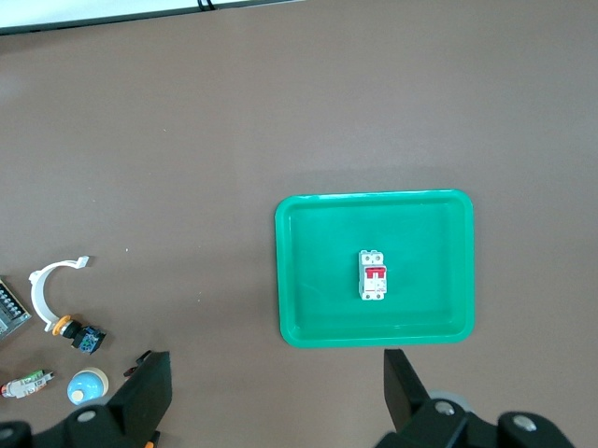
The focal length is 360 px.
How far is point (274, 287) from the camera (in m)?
0.642
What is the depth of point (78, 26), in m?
0.622
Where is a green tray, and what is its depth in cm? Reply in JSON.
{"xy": [422, 229], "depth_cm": 62.8}
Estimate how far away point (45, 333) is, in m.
0.659
